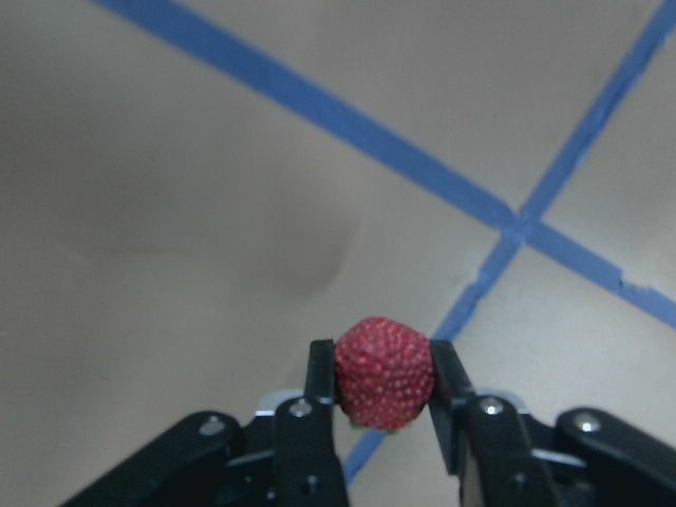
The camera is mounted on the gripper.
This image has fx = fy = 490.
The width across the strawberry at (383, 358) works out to 2.8 centimetres.
